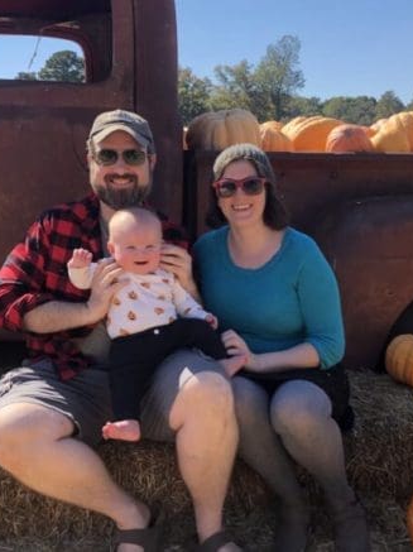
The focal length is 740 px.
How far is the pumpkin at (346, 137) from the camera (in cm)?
376.2
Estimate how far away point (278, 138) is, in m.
3.880
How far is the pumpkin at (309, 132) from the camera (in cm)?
423.4
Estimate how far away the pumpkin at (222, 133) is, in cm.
362.5
